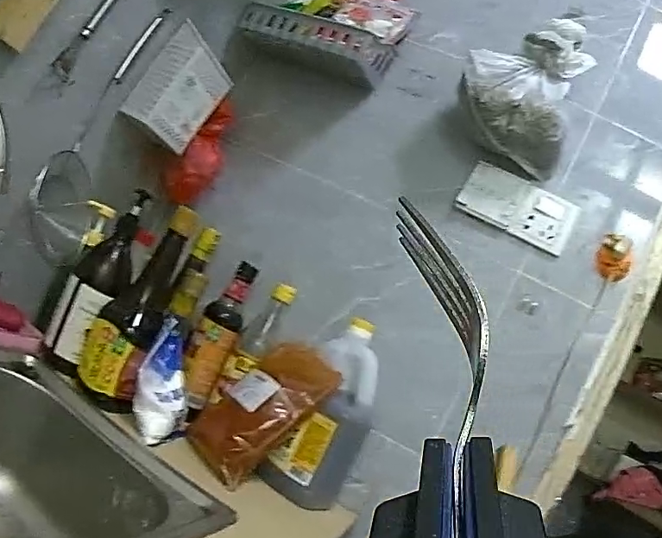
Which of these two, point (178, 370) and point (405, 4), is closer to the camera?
point (178, 370)

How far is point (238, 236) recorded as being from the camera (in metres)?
0.845

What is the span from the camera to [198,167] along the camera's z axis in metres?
0.801

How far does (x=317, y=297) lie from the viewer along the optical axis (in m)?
0.785

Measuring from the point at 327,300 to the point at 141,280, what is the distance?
0.906ft

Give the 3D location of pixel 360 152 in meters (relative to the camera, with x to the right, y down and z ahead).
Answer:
(0.042, -0.184, 0.825)

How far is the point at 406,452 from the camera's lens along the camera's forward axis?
70.1cm

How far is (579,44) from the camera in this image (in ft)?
2.389

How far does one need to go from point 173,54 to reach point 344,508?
68.7 centimetres

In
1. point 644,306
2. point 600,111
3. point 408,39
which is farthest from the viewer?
point 408,39

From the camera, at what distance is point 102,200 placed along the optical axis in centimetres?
75.7

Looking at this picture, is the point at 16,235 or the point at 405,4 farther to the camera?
the point at 405,4

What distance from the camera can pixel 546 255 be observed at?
71.4 cm

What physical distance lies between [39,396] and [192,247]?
13.59 inches

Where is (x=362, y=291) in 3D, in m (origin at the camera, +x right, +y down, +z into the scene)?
(0.046, 0.032, 0.769)

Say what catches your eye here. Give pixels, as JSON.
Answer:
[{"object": "steel fork", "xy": [450, 295]}]

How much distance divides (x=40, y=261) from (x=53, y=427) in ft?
0.817

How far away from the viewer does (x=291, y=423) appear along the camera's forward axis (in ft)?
2.041
